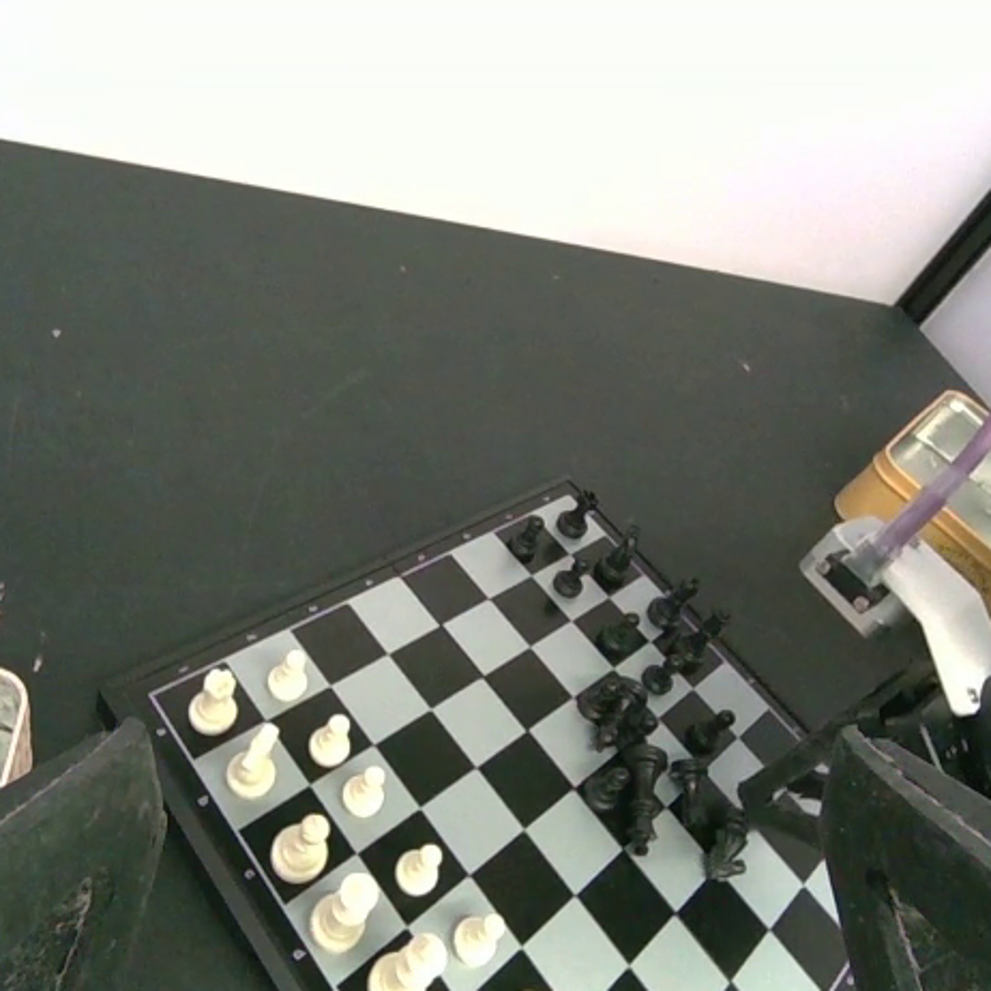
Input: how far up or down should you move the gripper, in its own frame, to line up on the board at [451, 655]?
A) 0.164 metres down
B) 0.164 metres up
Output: A
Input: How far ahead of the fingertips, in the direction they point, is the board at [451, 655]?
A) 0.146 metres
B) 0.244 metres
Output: B
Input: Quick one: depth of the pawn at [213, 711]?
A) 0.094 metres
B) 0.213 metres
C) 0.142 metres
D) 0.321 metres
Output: D
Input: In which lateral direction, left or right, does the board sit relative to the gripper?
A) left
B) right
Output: A
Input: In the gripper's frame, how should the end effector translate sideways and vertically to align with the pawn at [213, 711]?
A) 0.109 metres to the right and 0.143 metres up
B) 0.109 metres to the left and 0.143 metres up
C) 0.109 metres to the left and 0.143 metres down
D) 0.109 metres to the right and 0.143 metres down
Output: C
